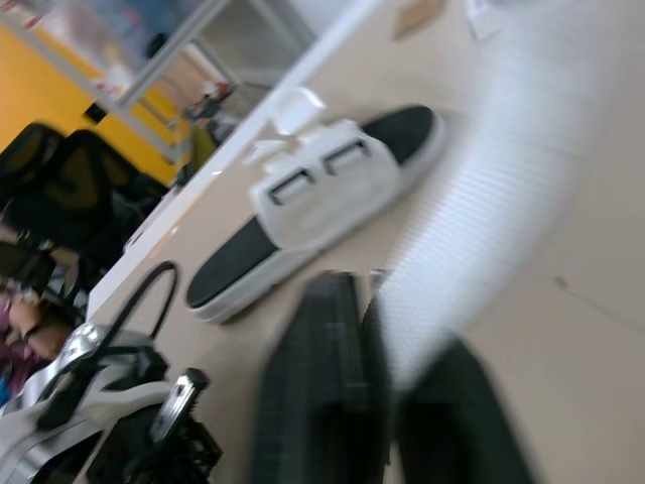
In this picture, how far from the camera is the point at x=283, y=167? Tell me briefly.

Along the camera's viewing axis, the point at x=283, y=167 is 0.289m out.

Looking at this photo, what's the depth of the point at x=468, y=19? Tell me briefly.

The z-distance from the camera to the point at x=468, y=19 is 0.408m.

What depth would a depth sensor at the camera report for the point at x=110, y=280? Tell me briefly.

The camera sees the point at x=110, y=280 at a depth of 0.688m.

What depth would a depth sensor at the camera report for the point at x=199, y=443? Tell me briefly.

Measured from the camera, the point at x=199, y=443 is 0.235m away.

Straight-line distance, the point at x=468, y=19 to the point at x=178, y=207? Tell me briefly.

The point at x=468, y=19 and the point at x=178, y=207 are 0.513m apart.

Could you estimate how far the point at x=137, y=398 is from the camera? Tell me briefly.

The camera sees the point at x=137, y=398 at a depth of 0.213m.

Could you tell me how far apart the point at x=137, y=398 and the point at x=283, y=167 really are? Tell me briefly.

A string stretched from the point at x=137, y=398 to the point at x=283, y=167 would measure 0.175m.

